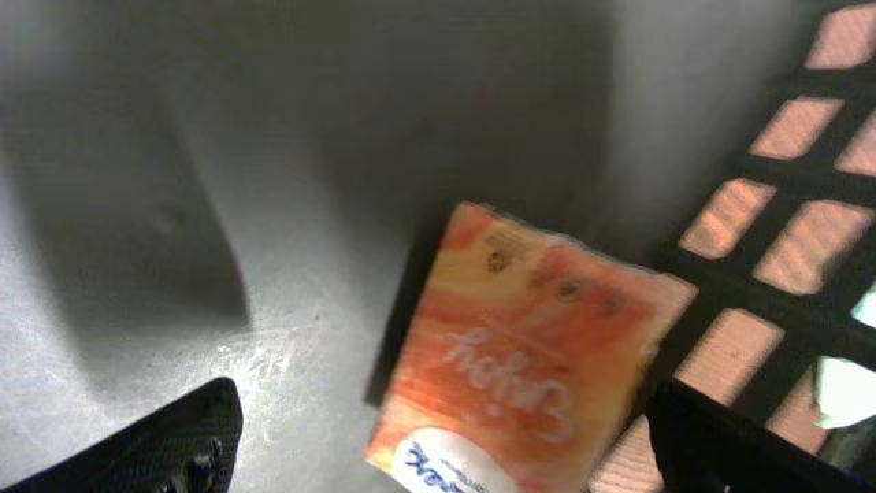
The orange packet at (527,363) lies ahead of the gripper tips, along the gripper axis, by 0.005 metres.
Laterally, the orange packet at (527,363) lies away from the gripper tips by 0.020 metres to the right.
